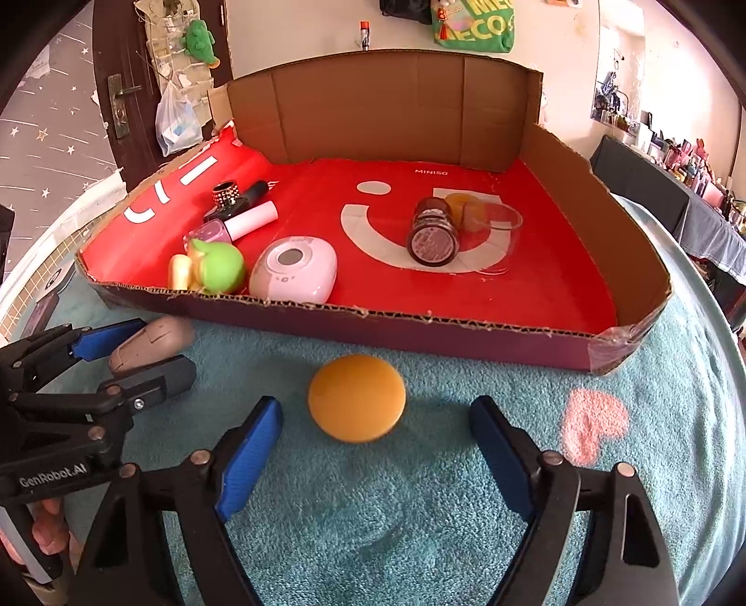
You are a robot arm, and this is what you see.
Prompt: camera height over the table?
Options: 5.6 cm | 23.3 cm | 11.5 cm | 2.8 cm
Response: 11.5 cm

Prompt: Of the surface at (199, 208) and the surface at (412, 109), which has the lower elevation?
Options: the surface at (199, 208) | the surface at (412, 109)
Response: the surface at (199, 208)

